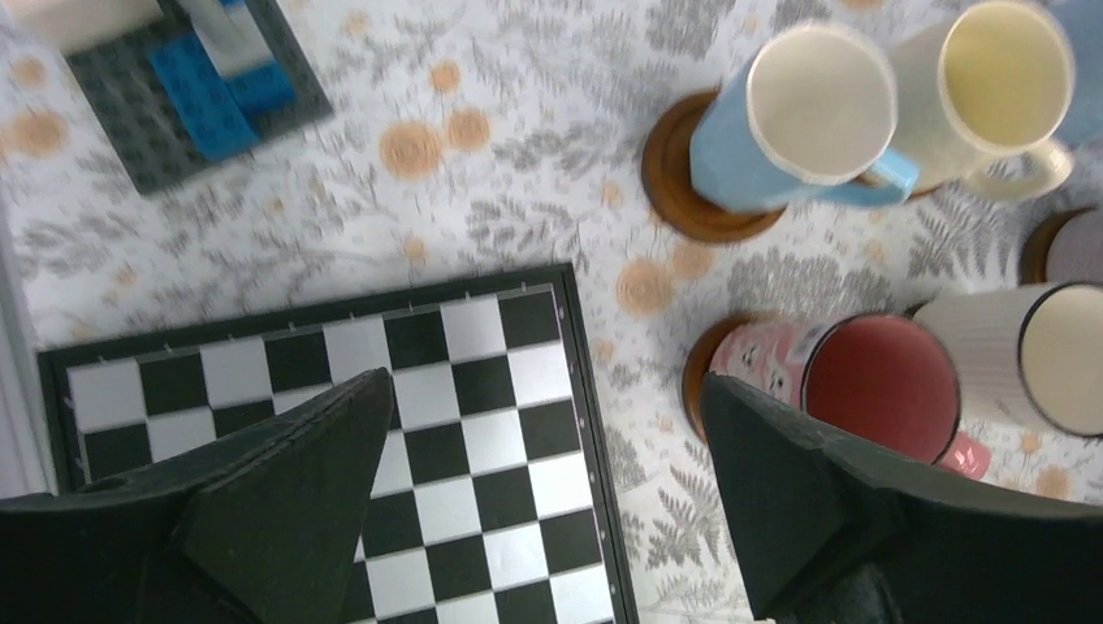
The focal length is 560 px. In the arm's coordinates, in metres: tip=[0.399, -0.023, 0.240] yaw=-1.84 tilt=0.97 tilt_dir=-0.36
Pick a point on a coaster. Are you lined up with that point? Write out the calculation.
Coaster: pixel (670, 176)
Going straight down, the gripper lands at: (507, 376)
Gap right in the image ≈ 0.110 m
Gap up in the image ≈ 0.136 m
Image right, in the arm's axes = (cos(yaw), sin(yaw)) = (cos(-1.84), sin(-1.84)) = (-0.266, -0.964)
Image up, in the arm's axes = (-sin(yaw), cos(yaw)) = (0.964, -0.266)
Move = gap right × image right + gap up × image up = 0.110 × (-0.266, -0.964) + 0.136 × (0.964, -0.266) = (0.102, -0.142) m
New position = tip + move = (0.399, -0.023) + (0.102, -0.142) = (0.501, -0.165) m
Distance to move = √(0.102² + (-0.142)²) = 0.175 m
Lined up (within 0.02 m)? 0.175 ≥ 0.02, so no
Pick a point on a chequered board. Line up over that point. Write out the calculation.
Chequered board: pixel (429, 429)
Going straight down, the gripper lands at: (507, 376)
Gap right in the image ≈ -0.047 m
Gap up in the image ≈ -0.033 m
Image right, in the arm's axes = (cos(yaw), sin(yaw)) = (cos(-1.84), sin(-1.84)) = (-0.266, -0.964)
Image up, in the arm's axes = (-sin(yaw), cos(yaw)) = (0.964, -0.266)
Move = gap right × image right + gap up × image up = -0.047 × (-0.266, -0.964) + (-0.033) × (0.964, -0.266) = (-0.019, 0.054) m
New position = tip + move = (0.399, -0.023) + (-0.019, 0.054) = (0.380, 0.031) m
Distance to move = √((-0.019)² + 0.054²) = 0.057 m
Already lined up (within 0.02 m)? 0.057 ≥ 0.02, so no
